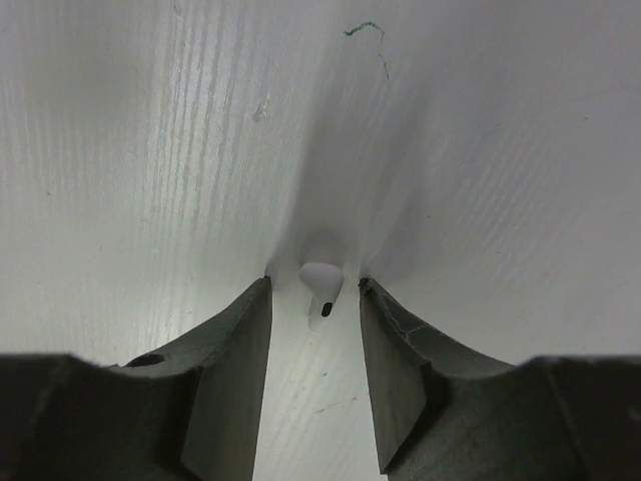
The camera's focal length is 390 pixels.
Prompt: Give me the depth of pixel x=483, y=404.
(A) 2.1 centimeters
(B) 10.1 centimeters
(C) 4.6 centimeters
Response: (C)

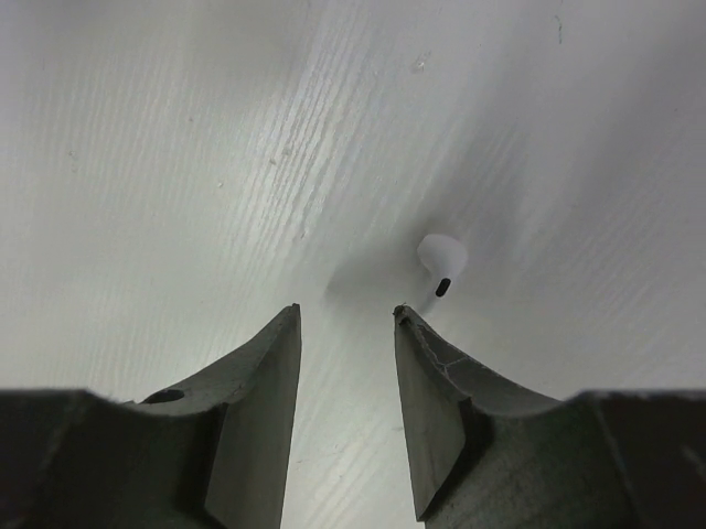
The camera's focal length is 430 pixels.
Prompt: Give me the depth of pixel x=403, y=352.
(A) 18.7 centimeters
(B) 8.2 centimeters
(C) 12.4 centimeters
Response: (C)

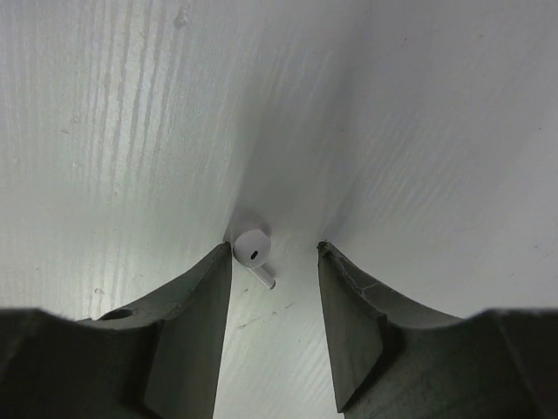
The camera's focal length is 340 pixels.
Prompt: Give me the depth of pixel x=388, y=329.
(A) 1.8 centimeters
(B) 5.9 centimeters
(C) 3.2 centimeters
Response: (B)

